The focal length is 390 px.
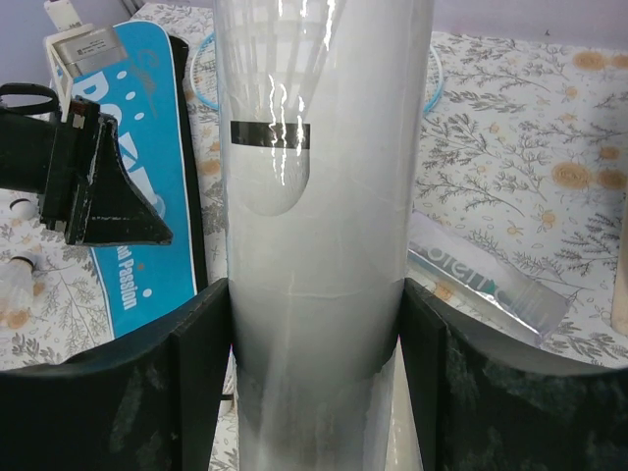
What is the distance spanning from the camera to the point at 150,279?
0.446m

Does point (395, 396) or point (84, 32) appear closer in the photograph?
point (84, 32)

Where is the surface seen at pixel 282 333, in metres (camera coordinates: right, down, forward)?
(-0.011, 0.028, 0.113)

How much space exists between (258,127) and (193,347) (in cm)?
5.9

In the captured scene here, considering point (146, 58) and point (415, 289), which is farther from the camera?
point (146, 58)

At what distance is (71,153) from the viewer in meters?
0.274

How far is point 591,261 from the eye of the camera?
38.4cm

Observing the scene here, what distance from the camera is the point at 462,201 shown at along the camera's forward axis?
17.52 inches

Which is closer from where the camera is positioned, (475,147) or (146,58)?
(475,147)

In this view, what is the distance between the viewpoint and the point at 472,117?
504mm

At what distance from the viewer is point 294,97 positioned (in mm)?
93

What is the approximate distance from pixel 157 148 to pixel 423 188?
0.380 metres

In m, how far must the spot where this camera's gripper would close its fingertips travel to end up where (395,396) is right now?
0.232

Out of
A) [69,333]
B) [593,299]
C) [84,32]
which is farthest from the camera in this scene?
[69,333]

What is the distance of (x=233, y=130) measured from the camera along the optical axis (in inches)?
4.09

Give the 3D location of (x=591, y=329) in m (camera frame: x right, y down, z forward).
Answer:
(0.255, 0.084, 0.354)

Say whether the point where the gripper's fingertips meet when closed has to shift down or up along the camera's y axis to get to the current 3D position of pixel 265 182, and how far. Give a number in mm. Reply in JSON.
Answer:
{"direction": "up", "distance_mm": 35}

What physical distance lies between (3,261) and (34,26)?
0.465 meters

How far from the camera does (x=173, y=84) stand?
61.3 centimetres

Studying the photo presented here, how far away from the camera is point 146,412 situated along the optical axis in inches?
2.85

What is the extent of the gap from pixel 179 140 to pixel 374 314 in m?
0.513

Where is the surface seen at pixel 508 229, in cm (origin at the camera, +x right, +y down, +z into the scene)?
(20.9, -1.2, 41.8)

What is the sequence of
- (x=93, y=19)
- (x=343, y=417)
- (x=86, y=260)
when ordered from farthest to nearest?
(x=93, y=19) → (x=86, y=260) → (x=343, y=417)

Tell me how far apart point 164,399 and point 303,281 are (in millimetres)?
45

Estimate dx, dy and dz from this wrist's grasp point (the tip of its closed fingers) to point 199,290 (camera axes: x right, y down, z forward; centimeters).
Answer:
(-12.9, 3.7, 27.7)

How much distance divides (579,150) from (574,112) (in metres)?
0.063

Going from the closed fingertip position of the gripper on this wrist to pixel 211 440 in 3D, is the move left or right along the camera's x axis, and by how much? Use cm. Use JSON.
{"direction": "left", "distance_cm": 3.0}
